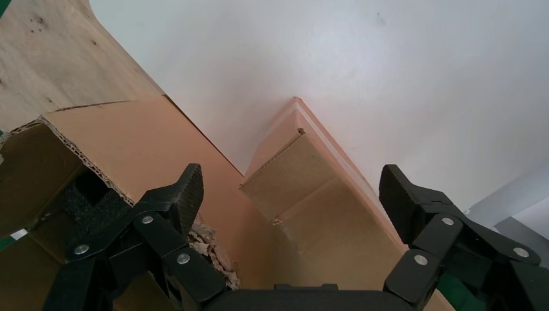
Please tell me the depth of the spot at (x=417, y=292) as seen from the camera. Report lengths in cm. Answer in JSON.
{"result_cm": 7.3}
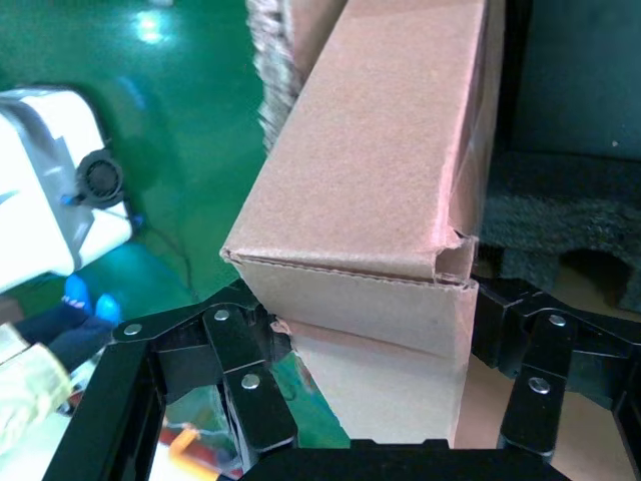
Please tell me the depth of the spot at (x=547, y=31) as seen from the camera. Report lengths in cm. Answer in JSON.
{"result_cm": 31.3}
